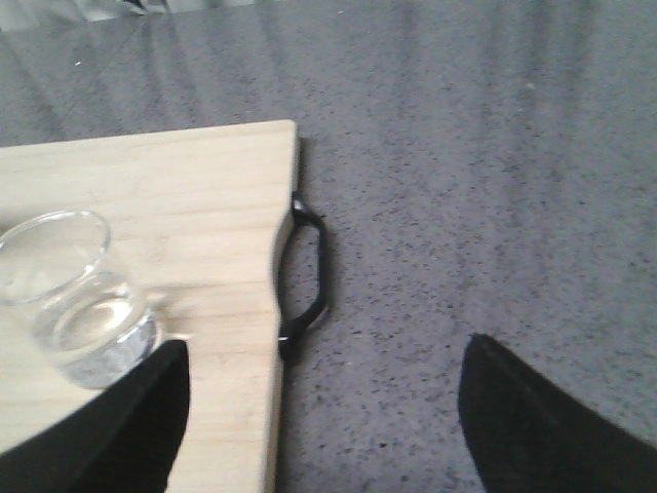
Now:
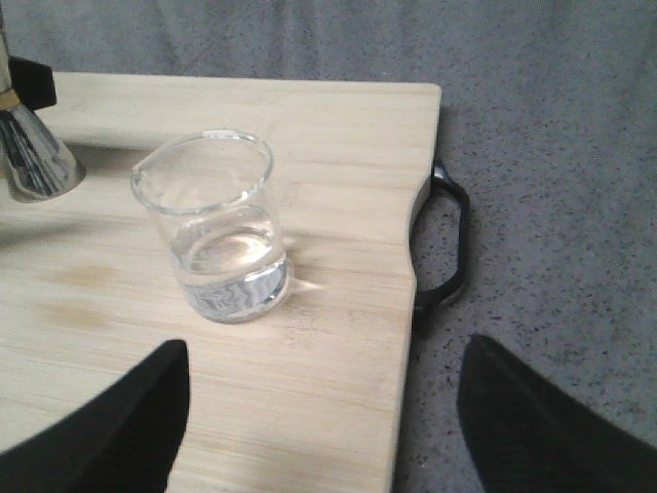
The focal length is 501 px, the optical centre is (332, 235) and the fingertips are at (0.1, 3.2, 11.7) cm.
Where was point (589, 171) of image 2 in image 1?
[430, 181]
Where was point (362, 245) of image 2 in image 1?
[229, 288]
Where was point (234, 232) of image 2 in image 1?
[97, 300]
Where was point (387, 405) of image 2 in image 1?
[256, 436]
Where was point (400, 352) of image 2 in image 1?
[267, 384]
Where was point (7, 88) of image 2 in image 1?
out of view
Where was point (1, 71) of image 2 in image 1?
out of view
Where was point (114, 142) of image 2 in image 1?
out of view
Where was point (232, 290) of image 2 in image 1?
[107, 354]
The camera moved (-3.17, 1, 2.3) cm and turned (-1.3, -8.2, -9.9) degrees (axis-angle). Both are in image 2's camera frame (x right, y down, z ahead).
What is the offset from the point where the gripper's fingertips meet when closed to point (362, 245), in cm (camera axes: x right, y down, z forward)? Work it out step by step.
Match in image 1: (229, 288)
Lens distortion: small
Corrected for the turn = (229, 288) rotated by (1.3, 8.2, 9.9) degrees = (295, 264)
Disparity in x = 295 - 362 = -67 px
Pixels from centre = 295 - 332 = -37 px
Depth = (focal length · move right - pixels from centre · move ahead) / disparity = (501 · (-3.17) - (-37) · 2.3) / (-67) = (-1588.17 - (-85.1)) / (-67) = -1503.07 / (-67) = 22.4 cm
Right of the camera = (x - centre x) · depth / focal length = (362 - 332) · 22.4 / 501 = 1.3 cm
Down from the camera = (y - centre y) · depth / focal length = (245 - 235) · 22.4 / 501 = 0.4 cm
From the fingertips = (right, down, depth) - fingertips = (1.3, 0.4, 22.4) - (0.1, 3.2, 11.7) = (1.2, -2.8, 10.7) cm
Would closing now pinch that exact spot? no
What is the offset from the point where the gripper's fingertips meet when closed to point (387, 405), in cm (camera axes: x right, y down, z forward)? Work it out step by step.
Match in image 1: (256, 436)
Lens distortion: small
Corrected for the turn = (256, 436) rotated by (1.3, 8.2, 9.9) degrees = (297, 410)
Disparity in x = 297 - 387 = -90 px
Pixels from centre = 297 - 332 = -35 px
Depth = (focal length · move right - pixels from centre · move ahead) / disparity = (501 · (-3.17) - (-35) · 2.3) / (-90) = (-1588.17 - (-80.5)) / (-90) = -1507.67 / (-90) = 16.8 cm
Right of the camera = (x - centre x) · depth / focal length = (387 - 332) · 16.8 / 501 = 1.8 cm
Down from the camera = (y - centre y) · depth / focal length = (405 - 235) · 16.8 / 501 = 5.7 cm
From the fingertips = (right, down, depth) - fingertips = (1.8, 5.7, 16.8) - (0.1, 3.2, 11.7) = (1.7, 2.5, 5.1) cm
Would closing now pinch that exact spot? no
